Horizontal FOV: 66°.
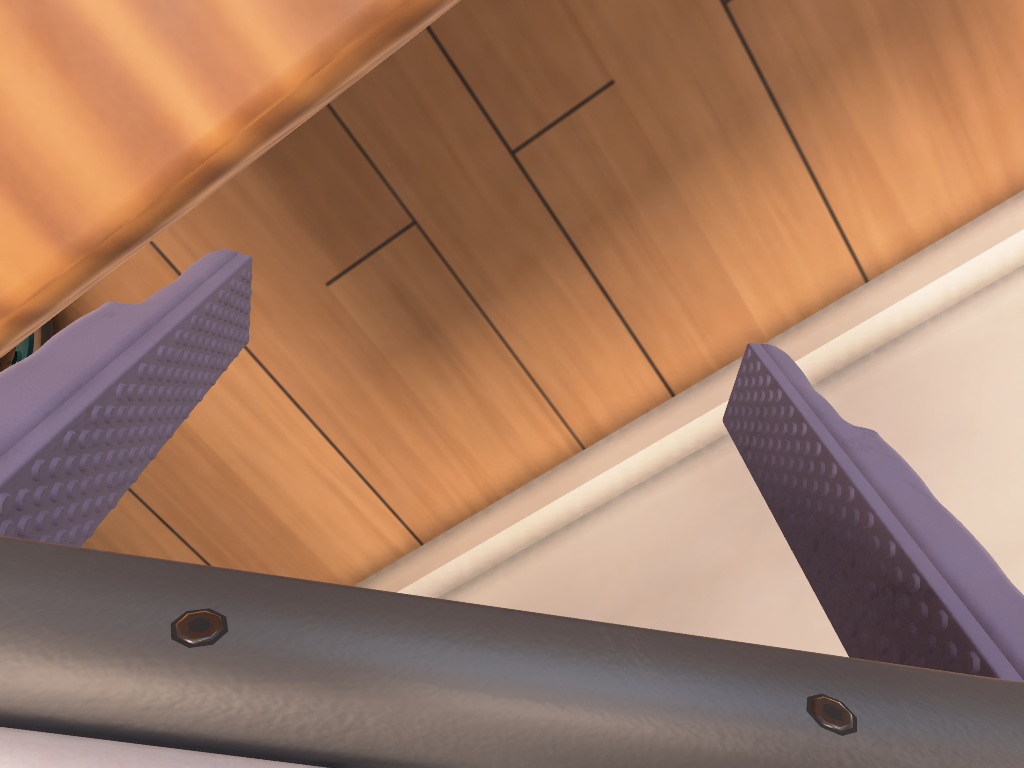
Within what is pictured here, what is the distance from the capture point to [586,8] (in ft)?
2.81

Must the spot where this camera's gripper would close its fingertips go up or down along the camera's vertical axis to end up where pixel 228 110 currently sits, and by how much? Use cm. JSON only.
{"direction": "up", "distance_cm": 5.4}

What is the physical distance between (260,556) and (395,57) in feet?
2.35

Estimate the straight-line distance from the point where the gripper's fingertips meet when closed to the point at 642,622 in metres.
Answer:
0.67

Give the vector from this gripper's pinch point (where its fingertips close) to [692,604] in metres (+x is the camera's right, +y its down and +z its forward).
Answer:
(0.185, 0.232, 0.582)

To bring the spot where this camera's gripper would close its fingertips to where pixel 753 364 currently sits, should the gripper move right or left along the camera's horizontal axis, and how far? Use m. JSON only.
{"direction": "right", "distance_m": 0.065}

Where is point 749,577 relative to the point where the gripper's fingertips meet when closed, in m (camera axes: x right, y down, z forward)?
(0.237, 0.201, 0.565)

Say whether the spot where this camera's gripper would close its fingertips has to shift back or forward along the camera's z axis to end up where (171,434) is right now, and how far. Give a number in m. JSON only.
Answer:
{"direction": "back", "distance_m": 0.050}

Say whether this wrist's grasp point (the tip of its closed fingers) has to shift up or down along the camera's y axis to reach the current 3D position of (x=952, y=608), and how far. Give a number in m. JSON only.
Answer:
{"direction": "down", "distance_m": 0.043}

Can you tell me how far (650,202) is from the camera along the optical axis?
94.6 centimetres

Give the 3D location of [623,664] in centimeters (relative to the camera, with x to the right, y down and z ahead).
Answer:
(1.1, 2.7, 7.5)

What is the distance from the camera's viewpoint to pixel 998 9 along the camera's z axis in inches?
33.95

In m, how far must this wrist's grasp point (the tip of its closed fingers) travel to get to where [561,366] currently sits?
0.83

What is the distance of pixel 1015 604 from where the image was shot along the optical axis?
4.58 inches

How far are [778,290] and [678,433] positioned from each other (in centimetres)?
22.1

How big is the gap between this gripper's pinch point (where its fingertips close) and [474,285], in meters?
0.79

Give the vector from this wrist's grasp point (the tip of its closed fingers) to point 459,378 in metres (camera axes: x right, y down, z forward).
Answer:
(-0.066, 0.004, 0.831)

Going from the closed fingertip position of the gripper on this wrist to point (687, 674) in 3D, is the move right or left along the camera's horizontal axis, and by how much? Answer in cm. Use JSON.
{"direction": "right", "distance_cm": 2.0}

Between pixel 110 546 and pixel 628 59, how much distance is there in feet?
3.17

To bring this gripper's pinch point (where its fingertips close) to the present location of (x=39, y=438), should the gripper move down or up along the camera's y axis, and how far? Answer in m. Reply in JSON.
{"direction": "down", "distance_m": 0.019}
